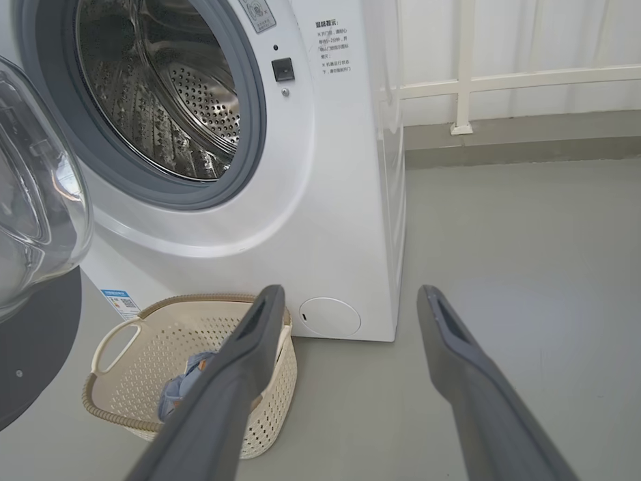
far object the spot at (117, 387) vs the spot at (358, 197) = the spot at (117, 387)
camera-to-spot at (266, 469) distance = 46 cm
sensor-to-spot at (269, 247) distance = 49 cm
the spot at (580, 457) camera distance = 39 cm
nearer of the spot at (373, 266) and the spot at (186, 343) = the spot at (373, 266)
